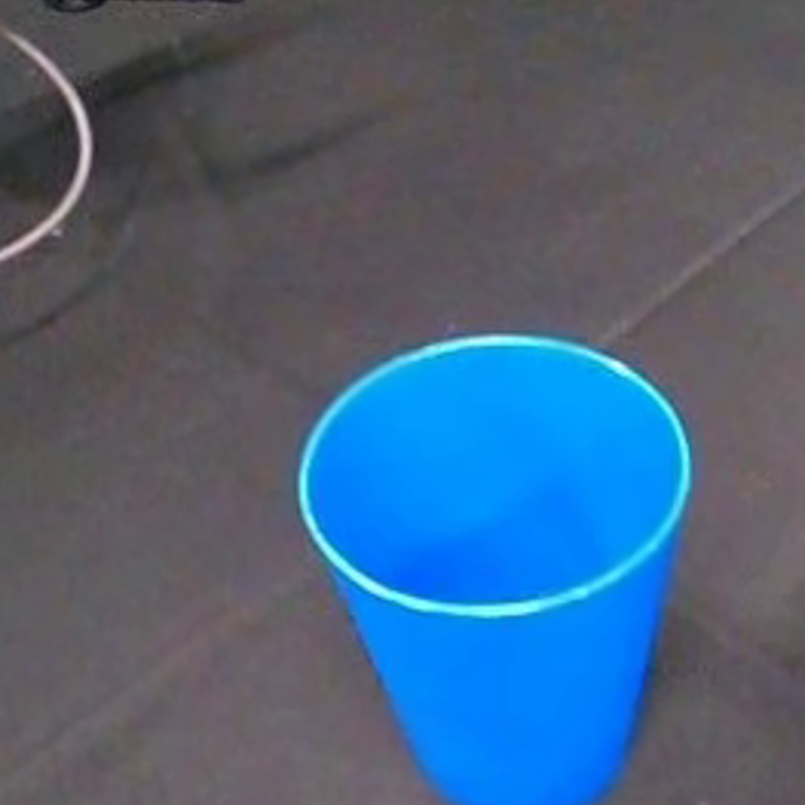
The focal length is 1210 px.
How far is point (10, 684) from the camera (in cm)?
28.0
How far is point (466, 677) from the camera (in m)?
0.192
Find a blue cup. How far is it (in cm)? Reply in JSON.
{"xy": [497, 567], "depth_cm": 25.3}
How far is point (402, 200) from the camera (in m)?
0.406
